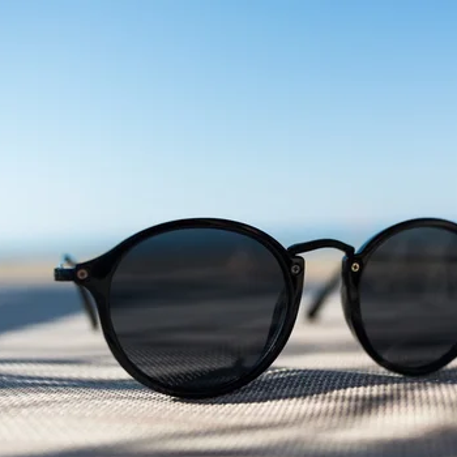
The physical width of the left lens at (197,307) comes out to 4.7cm.
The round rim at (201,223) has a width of 5.2cm.
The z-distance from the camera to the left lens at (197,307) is 31.0cm.
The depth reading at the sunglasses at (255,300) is 30.9cm.
